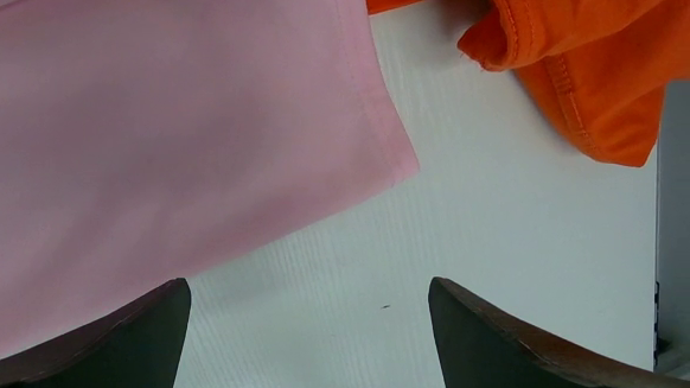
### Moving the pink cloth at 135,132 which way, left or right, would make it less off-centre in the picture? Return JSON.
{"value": "right"}

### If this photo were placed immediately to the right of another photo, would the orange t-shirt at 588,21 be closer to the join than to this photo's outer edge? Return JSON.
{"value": "no"}

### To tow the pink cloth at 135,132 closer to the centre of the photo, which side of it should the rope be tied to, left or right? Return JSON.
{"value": "right"}

